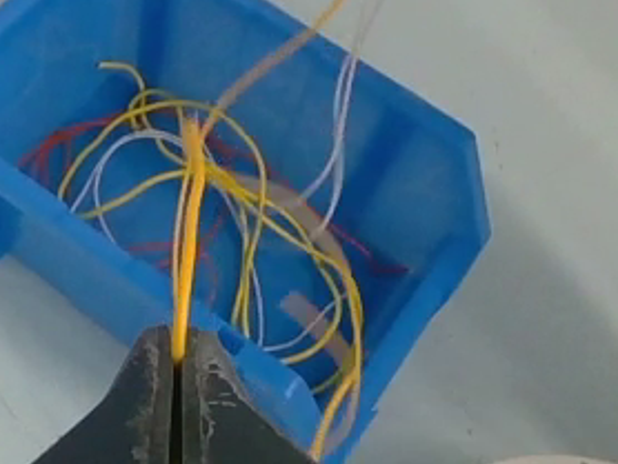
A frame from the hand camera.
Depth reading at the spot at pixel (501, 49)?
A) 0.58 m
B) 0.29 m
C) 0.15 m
A
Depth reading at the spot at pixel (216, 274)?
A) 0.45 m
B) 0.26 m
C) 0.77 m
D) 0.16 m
A
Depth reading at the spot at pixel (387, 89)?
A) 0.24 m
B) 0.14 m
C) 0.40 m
C
